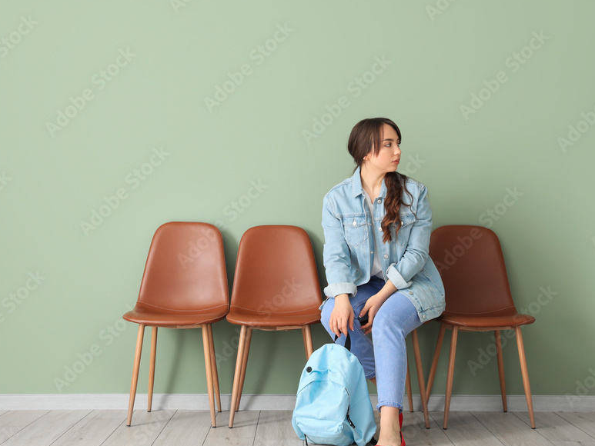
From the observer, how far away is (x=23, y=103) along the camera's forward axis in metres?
2.46

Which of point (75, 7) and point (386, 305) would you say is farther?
point (75, 7)

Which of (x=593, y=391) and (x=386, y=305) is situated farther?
(x=593, y=391)

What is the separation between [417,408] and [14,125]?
2.36 meters

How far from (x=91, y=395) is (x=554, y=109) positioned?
2610 mm

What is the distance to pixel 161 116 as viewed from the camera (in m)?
2.46

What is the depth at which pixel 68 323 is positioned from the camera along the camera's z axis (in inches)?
97.2

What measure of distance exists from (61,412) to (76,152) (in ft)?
4.05

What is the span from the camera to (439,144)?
2458mm

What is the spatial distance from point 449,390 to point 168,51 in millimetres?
2018

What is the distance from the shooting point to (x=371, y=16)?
2.44m

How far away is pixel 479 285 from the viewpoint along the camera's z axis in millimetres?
2389

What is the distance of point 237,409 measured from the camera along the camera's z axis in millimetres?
2373

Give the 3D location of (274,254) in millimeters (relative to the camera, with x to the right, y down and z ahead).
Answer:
(-110, 151, 2408)

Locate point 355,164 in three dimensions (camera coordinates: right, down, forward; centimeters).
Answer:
(28, -28, 245)

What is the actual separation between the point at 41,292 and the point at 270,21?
1717 millimetres

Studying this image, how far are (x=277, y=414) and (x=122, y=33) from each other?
1951mm

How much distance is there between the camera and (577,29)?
2.44 m

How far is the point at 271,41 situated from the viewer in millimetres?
2444

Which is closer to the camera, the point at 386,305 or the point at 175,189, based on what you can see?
the point at 386,305

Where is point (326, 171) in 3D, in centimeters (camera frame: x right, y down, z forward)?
(14, -25, 247)
